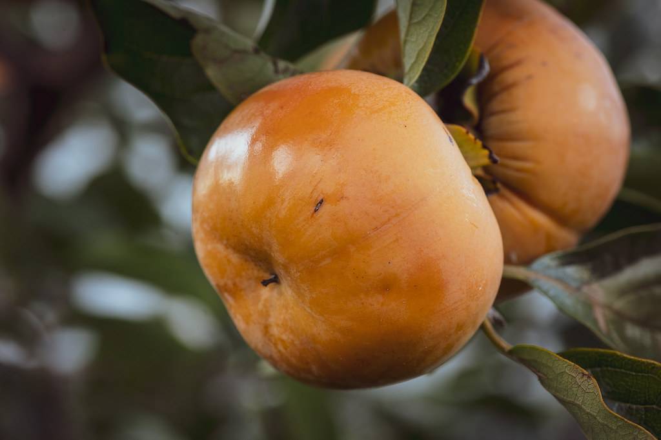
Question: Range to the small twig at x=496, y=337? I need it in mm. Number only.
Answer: 260

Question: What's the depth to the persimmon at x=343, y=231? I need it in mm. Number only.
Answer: 218

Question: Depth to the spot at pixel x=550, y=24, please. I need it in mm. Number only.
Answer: 275

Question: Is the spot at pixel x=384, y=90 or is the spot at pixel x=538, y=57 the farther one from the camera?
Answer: spot at pixel x=538, y=57

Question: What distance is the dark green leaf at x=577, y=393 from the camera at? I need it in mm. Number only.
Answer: 243

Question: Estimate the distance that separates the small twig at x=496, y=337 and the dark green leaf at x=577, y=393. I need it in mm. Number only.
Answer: 26

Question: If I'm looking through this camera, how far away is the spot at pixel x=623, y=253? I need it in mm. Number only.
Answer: 293

